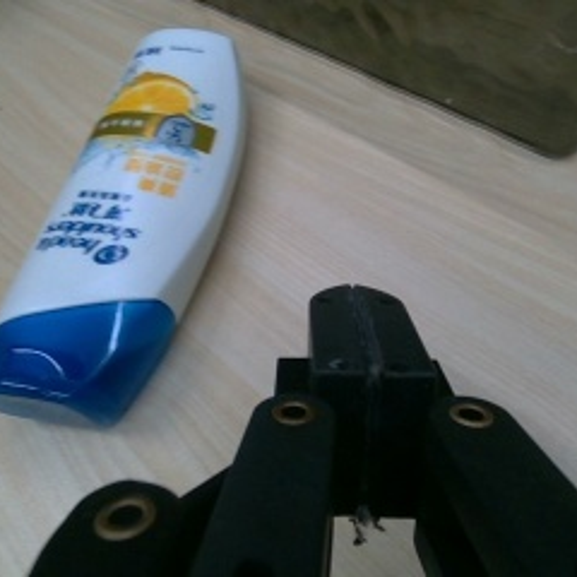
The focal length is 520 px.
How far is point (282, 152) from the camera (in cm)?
22.4
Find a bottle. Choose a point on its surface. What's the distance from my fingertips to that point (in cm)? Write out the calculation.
Where the fingertips would meet: at (341, 318), depth: about 11.2 cm
Bottle: at (119, 256), depth: about 16.6 cm
Forward = object depth - fingertip depth = 16.6 - 11.2 = 5.4 cm
Right of the fingertips: about -6.6 cm
Down from the fingertips: about -1.7 cm
Distance = sqrt(forward^2 + right^2 + down^2) = sqrt(5.4^2 + (-6.6)^2 + (-1.7)^2) = 8.7 cm
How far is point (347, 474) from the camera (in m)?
0.08
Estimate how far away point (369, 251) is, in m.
0.19
